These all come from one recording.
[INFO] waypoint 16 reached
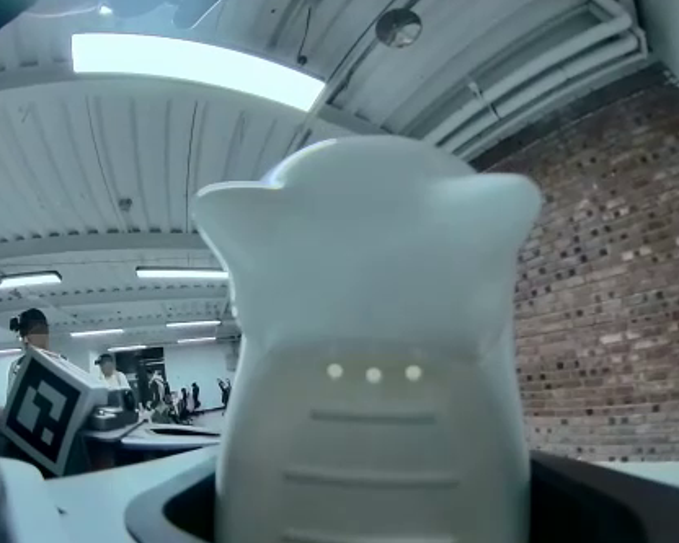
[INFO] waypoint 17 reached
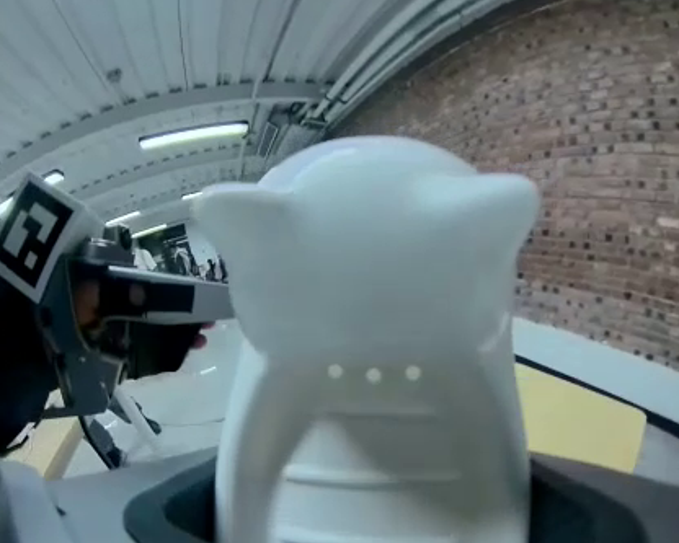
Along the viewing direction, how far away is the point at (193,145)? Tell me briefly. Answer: That's 3.23 metres.
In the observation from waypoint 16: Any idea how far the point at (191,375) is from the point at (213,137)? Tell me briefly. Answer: The distance is about 4.88 metres.
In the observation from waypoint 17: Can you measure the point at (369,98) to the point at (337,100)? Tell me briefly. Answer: Approximately 0.34 metres.
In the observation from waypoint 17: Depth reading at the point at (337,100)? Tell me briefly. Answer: 2.36 metres, roughly.
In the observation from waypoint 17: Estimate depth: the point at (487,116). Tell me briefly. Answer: Roughly 1.36 metres from the viewpoint.
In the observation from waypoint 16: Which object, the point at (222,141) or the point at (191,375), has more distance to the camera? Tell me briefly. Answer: That would be the point at (191,375).
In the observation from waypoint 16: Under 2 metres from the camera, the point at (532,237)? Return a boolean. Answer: true
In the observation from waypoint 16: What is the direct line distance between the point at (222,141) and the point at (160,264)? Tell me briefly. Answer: Just about 1.98 metres.
